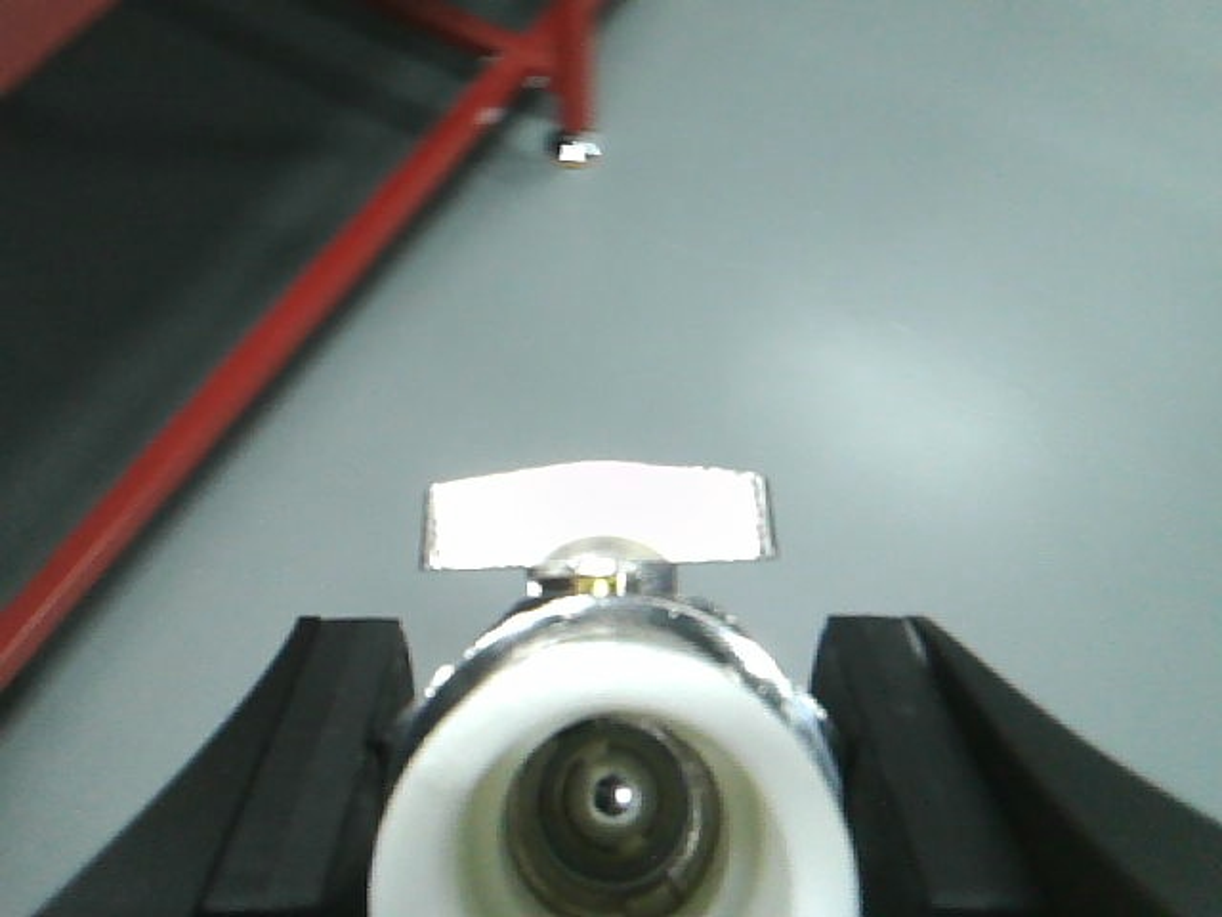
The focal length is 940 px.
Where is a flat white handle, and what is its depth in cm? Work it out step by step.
Position in the image: (596, 514)
Endpoints: (425, 518), (769, 509)
Span in the image = √((769 - 425)² + (518 - 509)²) = 344 px
Actual span ≈ 8.2 cm
Depth = focal length × actual span / span in the image = 940 × 8.2 / 344 = 22.4 cm
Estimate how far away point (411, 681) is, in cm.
13.5
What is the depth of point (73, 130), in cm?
148.1
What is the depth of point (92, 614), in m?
1.196
